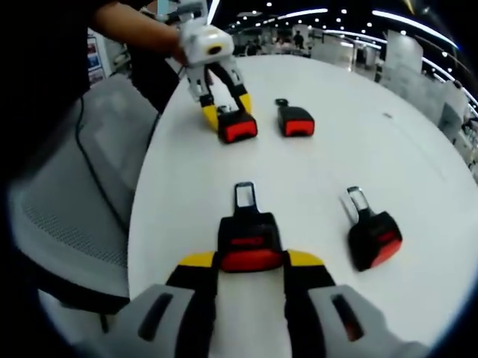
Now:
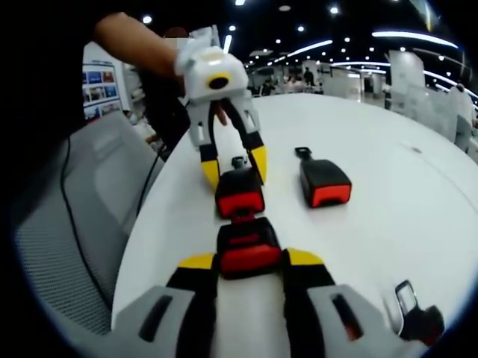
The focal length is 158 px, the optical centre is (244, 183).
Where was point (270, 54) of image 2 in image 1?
[259, 15]
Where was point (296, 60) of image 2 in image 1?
[287, 23]
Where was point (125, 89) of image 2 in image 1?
[107, 57]
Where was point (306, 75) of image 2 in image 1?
[296, 38]
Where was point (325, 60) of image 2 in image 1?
[317, 26]
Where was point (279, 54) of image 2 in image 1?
[269, 16]
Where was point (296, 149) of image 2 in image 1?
[276, 100]
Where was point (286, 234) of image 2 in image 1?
[266, 151]
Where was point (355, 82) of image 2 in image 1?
[347, 51]
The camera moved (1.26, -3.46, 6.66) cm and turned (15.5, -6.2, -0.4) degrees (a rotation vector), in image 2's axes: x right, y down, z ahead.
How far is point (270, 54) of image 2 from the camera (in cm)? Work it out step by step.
Same point in image 1: (259, 15)
Lens distortion: too large to triangulate
Depth ≈ 427.6 cm
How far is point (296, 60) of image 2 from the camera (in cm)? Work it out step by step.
Same point in image 1: (287, 23)
Lens distortion: too large to triangulate
Depth ≈ 415.3 cm
